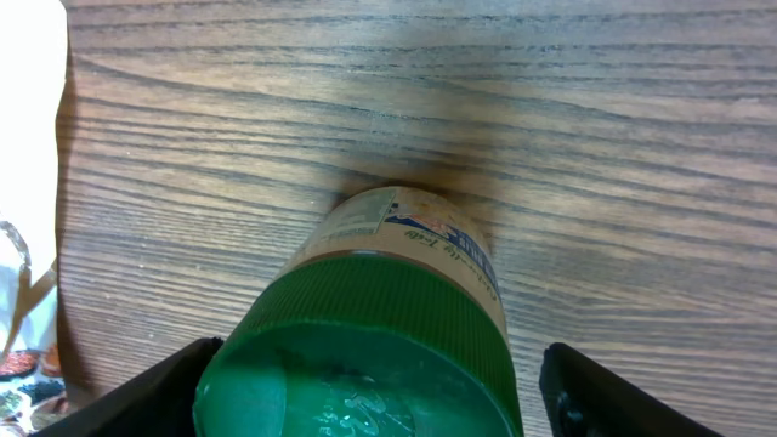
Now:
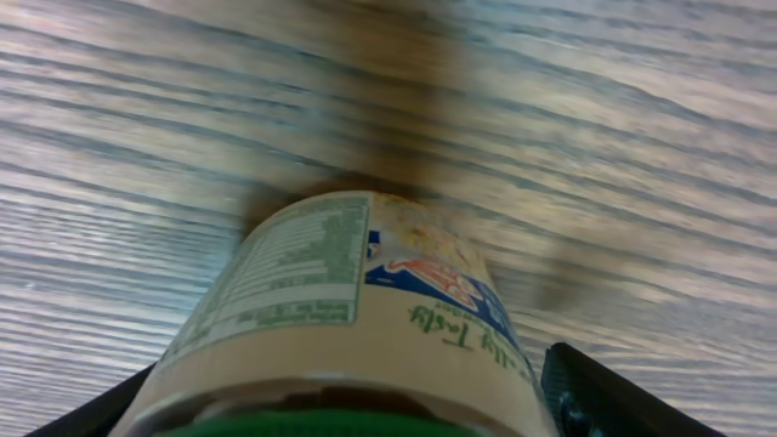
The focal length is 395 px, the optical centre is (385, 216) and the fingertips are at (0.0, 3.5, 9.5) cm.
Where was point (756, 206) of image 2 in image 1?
[689, 179]
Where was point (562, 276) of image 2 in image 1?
[543, 242]
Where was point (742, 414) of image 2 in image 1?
[736, 361]
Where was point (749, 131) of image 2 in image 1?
[664, 123]
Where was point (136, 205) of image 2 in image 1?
[259, 210]
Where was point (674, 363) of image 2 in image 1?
[657, 313]
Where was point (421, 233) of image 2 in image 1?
[426, 205]
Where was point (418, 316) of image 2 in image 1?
[409, 234]
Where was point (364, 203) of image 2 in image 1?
[394, 191]
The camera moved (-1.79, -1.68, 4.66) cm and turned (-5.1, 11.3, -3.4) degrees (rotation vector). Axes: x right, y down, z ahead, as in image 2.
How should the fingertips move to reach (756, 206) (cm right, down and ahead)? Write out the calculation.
In image 1: (689, 179)
Lens distortion: small
Corrected for the turn = (689, 179) rotated by (5.1, -11.3, 3.4) degrees = (585, 164)
Parallax in x = 585 - 756 = -171 px
Pixels from centre = 585 - 385 = 200 px
Depth = (focal length * move right - pixels from centre * move ahead) / parallax = (395 * (-1.79) - 200 * 4.66) / (-171) = (-707.05 - 932) / (-171) = -1639.05 / (-171) = 9.6 cm
Right of the camera = (x - centre x) * depth / focal length = (756 - 385) * 9.6 / 395 = 9.0 cm
Down from the camera = (y - centre y) * depth / focal length = (206 - 216) * 9.6 / 395 = -0.2 cm
From the fingertips = (right, down, depth) - fingertips = (9.0, -0.2, 9.6) - (0.0, 3.5, 9.5) = (9.0, -3.7, 0.1) cm
If I closed now, would that point be between the fingertips? no
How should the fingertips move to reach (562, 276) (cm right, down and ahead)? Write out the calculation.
In image 1: (543, 242)
Lens distortion: small
Corrected for the turn = (543, 242) rotated by (5.1, -11.3, 3.4) degrees = (457, 213)
Parallax in x = 457 - 562 = -105 px
Pixels from centre = 457 - 385 = 72 px
Depth = (focal length * move right - pixels from centre * move ahead) / parallax = (395 * (-1.79) - 72 * 4.66) / (-105) = (-707.05 - 335.52) / (-105) = -1042.57 / (-105) = 9.9 cm
Right of the camera = (x - centre x) * depth / focal length = (562 - 385) * 9.9 / 395 = 4.4 cm
Down from the camera = (y - centre y) * depth / focal length = (276 - 216) * 9.9 / 395 = 1.5 cm
From the fingertips = (right, down, depth) - fingertips = (4.4, 1.5, 9.9) - (0.0, 3.5, 9.5) = (4.4, -2.0, 0.4) cm
If I closed now, would that point be between the fingertips? maybe
